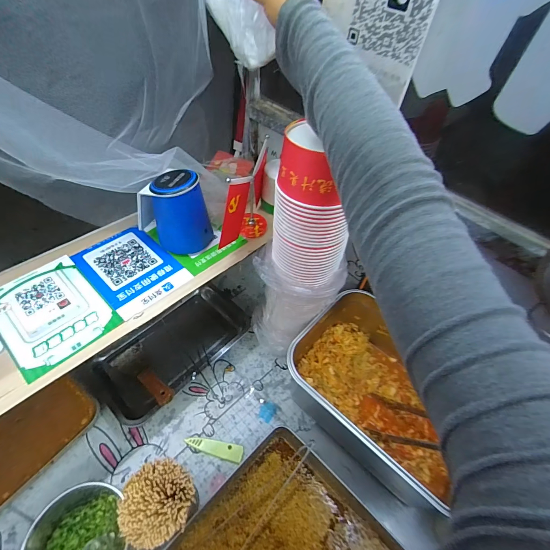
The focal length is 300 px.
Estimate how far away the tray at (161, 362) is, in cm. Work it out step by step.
Edges: (106, 402), (242, 309)
Real size parallel to the image plane ≈ 35.9 cm
Size in the image = √((242 - 106)² + (402 - 309)²) = 165 px
Depth = focal length × real size / size in the image = 300 × 35.9 / 165 = 65.3 cm
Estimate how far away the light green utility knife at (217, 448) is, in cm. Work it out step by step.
Edges: (184, 441), (243, 455)
Real size parallel to the image plane ≈ 11.2 cm
Size in the image = √((243 - 184)² + (455 - 441)²) = 61 px
Depth = focal length × real size / size in the image = 300 × 11.2 / 61 = 55.1 cm
